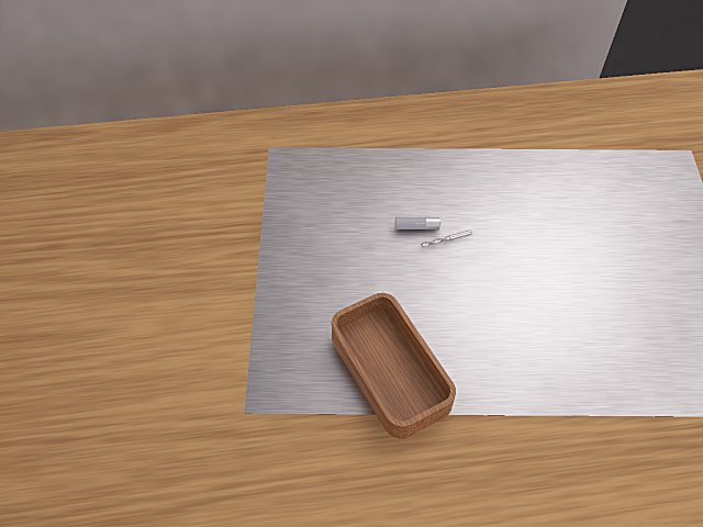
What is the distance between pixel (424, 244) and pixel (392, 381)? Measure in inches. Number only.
6.8
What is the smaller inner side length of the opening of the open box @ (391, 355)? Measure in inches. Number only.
2.5
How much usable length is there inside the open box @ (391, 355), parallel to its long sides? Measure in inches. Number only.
5.0
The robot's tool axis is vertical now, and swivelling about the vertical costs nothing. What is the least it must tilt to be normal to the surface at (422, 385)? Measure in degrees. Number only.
0
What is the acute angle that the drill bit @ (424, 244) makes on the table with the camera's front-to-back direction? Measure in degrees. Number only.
71
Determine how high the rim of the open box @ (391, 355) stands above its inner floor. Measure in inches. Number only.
1.0
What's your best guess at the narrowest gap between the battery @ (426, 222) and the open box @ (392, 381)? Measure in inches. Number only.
4.0
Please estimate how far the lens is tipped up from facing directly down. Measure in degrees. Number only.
35
